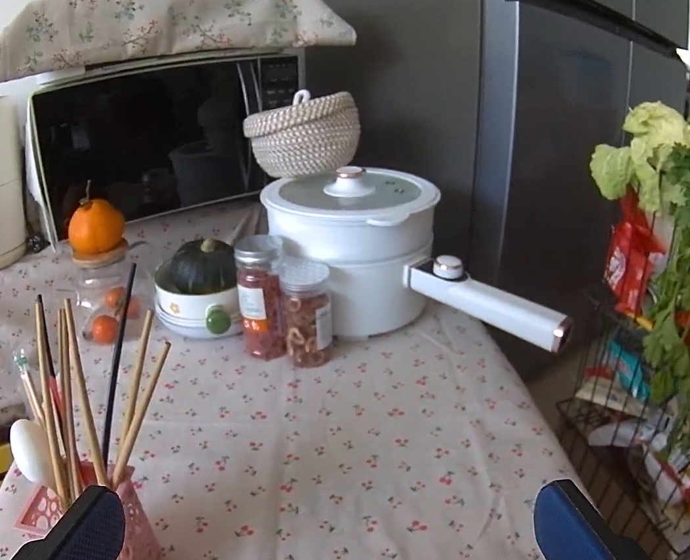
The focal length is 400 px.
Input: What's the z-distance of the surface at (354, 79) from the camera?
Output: 38.5 inches.
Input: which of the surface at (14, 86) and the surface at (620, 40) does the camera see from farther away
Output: The surface at (620, 40).
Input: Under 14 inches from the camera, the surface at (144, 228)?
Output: No.
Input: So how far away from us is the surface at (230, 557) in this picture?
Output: 13.9 inches.
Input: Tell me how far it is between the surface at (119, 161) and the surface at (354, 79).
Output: 20.6 inches.
